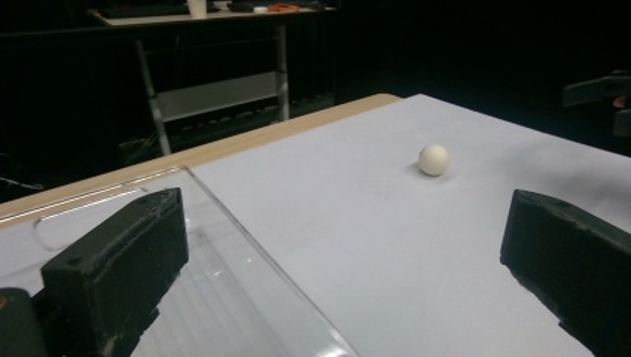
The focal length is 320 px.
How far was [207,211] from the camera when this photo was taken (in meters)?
0.362

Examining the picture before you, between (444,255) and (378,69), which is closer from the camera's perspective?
(444,255)

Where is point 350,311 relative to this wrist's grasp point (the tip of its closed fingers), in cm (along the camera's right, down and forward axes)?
(1.9, 10.1, 14.8)

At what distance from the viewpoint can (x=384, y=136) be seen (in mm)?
532

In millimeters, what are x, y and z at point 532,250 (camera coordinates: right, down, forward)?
(45, 15, 67)

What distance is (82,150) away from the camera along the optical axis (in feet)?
4.267

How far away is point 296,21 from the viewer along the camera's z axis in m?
1.268

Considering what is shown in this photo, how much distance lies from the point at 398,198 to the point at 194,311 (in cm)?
25.2

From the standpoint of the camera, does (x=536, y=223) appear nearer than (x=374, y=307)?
Yes

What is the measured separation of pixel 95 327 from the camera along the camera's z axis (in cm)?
5.5

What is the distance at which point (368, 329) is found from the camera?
249 mm

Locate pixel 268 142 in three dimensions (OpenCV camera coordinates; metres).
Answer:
(-0.081, -0.063, 0.557)

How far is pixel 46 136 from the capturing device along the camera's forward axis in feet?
4.134

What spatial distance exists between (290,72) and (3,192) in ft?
5.685

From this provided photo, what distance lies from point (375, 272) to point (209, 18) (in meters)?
1.105

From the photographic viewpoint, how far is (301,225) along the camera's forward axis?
34.8 cm

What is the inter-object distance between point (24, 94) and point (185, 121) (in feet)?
2.989

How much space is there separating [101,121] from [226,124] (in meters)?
0.965

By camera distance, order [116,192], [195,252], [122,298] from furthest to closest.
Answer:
[116,192] > [195,252] > [122,298]

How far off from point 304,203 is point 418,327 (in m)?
0.183

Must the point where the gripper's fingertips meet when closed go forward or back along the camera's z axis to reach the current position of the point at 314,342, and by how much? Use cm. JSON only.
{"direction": "forward", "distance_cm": 12.5}

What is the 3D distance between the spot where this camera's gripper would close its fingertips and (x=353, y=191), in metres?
0.293

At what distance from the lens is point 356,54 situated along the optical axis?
1.397m

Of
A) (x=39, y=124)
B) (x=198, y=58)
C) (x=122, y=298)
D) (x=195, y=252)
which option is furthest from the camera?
(x=198, y=58)

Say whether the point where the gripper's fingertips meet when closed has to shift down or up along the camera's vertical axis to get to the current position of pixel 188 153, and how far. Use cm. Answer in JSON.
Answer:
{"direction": "up", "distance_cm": 4.7}

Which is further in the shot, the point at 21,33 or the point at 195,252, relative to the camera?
the point at 21,33

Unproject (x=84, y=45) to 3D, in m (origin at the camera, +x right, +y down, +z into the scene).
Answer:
(-0.811, -0.467, 1.122)
